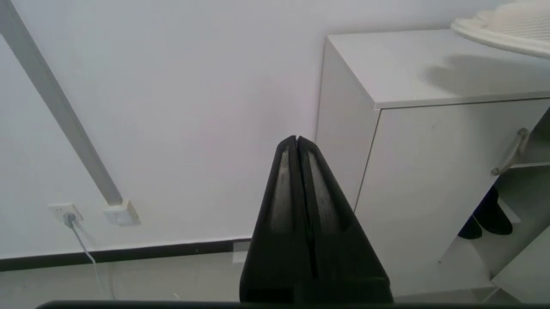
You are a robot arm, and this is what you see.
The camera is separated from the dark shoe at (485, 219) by 27 in.
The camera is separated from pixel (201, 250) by 38 in.
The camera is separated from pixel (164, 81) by 23 in.
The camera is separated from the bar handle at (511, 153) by 17 in.
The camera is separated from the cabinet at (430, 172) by 17 in.
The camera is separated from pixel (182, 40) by 21 in.
